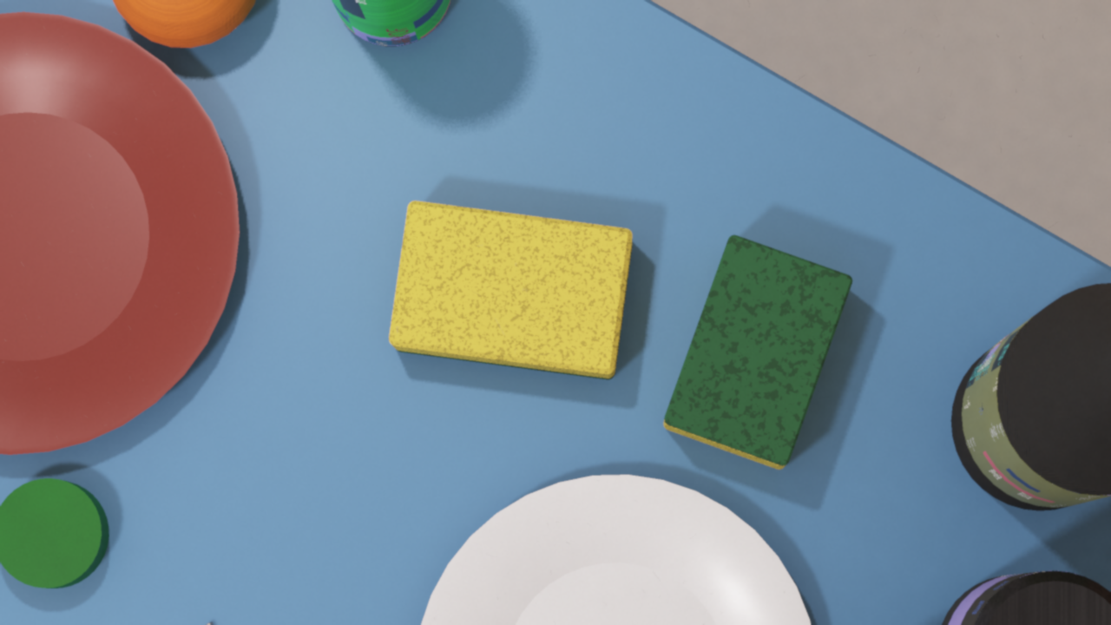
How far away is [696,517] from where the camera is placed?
1.16 metres

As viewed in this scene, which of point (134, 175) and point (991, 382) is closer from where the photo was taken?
point (991, 382)

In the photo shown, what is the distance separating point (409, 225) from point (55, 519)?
0.20 metres

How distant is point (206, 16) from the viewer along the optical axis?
45.56 inches

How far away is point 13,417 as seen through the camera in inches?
46.29

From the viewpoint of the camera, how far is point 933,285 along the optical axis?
1.19 meters

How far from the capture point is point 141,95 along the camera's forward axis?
1.19 metres

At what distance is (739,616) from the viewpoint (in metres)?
1.16

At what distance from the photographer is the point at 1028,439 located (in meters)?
0.99

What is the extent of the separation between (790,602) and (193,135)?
326mm

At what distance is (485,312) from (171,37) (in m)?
0.18

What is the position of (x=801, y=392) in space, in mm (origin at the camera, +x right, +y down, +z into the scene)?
(103, 34, 1146)

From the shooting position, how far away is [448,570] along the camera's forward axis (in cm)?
116.2

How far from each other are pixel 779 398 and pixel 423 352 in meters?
0.15

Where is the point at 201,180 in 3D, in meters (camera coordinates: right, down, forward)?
(-0.153, -0.057, 1.184)

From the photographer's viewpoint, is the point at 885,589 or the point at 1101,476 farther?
the point at 885,589

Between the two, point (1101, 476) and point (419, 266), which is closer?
point (1101, 476)
